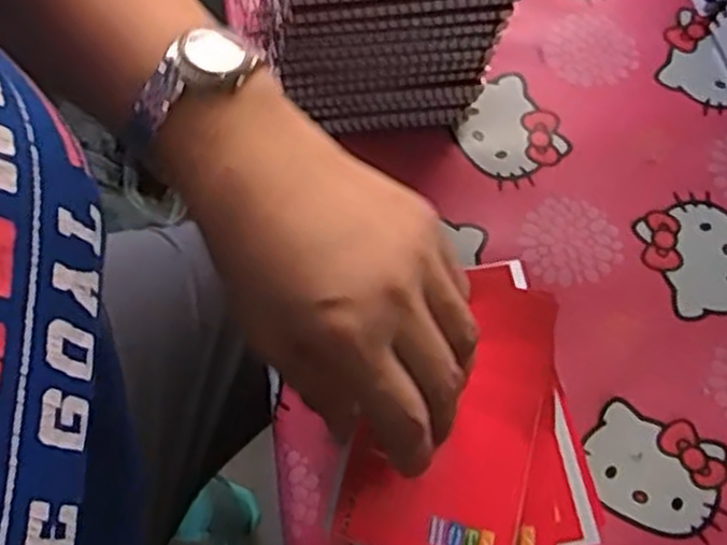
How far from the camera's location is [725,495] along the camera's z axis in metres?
0.488

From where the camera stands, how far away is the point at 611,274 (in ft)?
1.760

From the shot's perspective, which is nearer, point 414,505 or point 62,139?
point 62,139

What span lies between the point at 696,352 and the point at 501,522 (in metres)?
0.236

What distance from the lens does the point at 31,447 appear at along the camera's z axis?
0.760 feet

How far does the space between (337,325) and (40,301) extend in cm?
9.4

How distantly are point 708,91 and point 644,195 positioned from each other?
0.103m

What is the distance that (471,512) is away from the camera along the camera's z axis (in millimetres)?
342

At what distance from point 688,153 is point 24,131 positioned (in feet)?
1.510

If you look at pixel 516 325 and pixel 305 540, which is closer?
pixel 516 325

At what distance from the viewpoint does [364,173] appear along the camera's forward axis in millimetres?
317

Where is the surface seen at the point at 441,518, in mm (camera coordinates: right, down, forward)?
(31, 99, 336)

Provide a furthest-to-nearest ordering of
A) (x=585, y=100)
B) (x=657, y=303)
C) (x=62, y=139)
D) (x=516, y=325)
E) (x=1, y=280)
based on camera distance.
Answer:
(x=585, y=100) > (x=657, y=303) > (x=516, y=325) > (x=62, y=139) > (x=1, y=280)

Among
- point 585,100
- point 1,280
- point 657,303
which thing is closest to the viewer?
point 1,280

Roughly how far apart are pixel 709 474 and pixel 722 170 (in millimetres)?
206

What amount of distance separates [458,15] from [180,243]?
0.259 meters

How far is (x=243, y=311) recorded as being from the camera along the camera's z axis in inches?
12.07

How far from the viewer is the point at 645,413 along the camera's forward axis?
1.656 feet

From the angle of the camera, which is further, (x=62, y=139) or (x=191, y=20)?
(x=191, y=20)

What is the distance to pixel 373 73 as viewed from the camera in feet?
1.633

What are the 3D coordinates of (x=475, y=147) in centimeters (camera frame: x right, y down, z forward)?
(7.6, -8.5, 56.2)

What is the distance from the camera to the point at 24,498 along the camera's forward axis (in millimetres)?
228

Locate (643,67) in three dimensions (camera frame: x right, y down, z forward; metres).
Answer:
(0.200, -0.147, 0.598)
